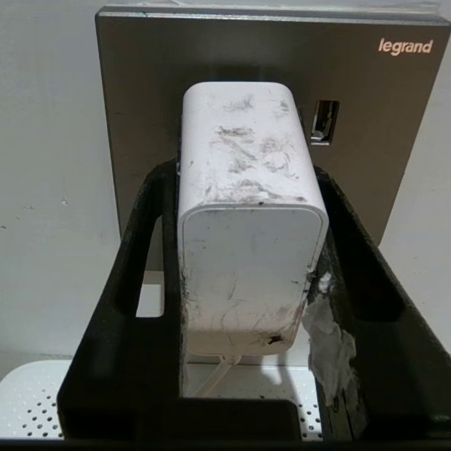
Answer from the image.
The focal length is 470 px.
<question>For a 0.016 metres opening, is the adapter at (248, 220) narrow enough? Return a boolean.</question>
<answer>False</answer>
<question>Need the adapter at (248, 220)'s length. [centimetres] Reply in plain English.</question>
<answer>Based on the photo, the length of the adapter at (248, 220) is estimated at 6.9 centimetres.</answer>
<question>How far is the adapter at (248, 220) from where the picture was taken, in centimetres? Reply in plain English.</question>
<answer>The adapter at (248, 220) sits 9.2 centimetres from the camera.</answer>
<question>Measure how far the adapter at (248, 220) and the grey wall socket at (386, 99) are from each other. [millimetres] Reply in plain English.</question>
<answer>A straight line from the adapter at (248, 220) to the grey wall socket at (386, 99) would be 65 millimetres long.</answer>
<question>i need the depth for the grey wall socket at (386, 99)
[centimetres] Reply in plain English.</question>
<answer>The grey wall socket at (386, 99) lies at roughly 12.9 centimetres from the camera.</answer>
